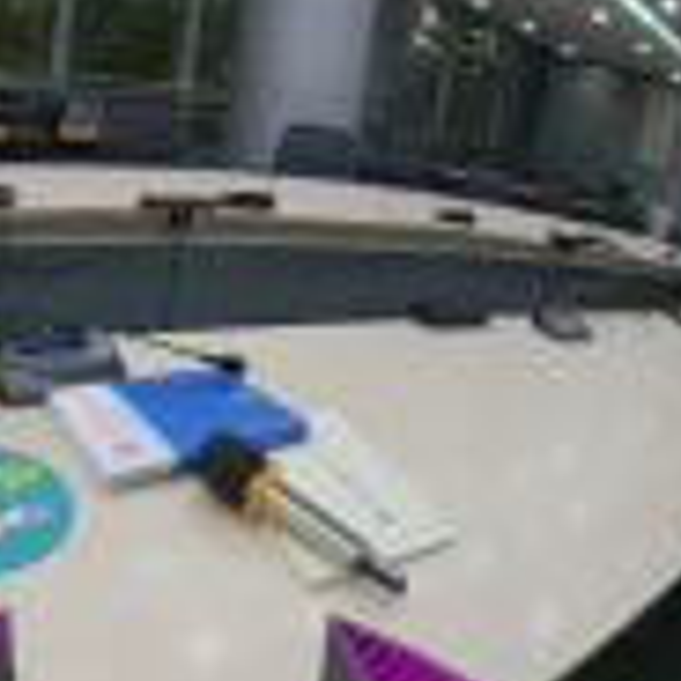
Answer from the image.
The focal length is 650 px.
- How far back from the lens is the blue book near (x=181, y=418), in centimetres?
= 81.6
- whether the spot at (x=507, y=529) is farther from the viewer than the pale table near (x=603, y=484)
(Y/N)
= N
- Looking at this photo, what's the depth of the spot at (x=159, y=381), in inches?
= 35.4
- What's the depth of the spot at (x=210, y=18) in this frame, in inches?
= 224.3
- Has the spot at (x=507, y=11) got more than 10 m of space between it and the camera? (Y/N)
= N
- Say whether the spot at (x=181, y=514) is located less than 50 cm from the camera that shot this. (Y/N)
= N
